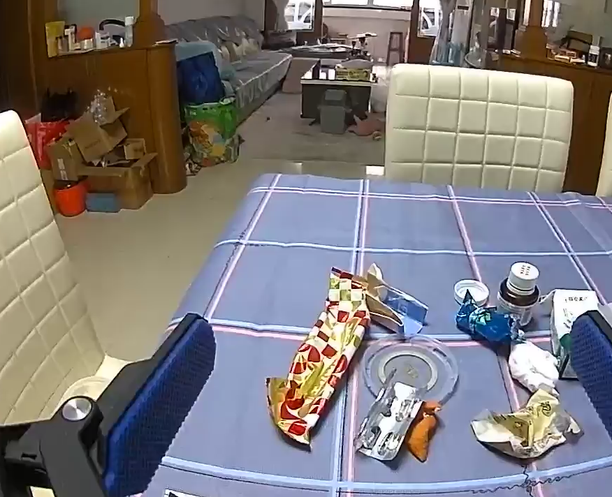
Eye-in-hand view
Query: Can you tell me whether the point at (216, 197) or the point at (216, 399) is closer to the camera?
Result: point at (216, 399)
Query: Find the real distance, not the image one, between the point at (216, 399) and the point at (249, 146). I need it in m.
Result: 2.95
Query: Need to know the nearer one: the point at (515, 400) or the point at (73, 24).
Result: point at (515, 400)
Query: Depth reading at the point at (219, 224)? I need it in m.
Result: 2.21
Query: Is the point at (164, 288) further back in the scene than the point at (249, 146)? (Y/N)
Result: N
Query: Estimate, in the real 3D scene, the distance from the point at (164, 288) to the point at (216, 197). I need it in m.
Result: 0.84
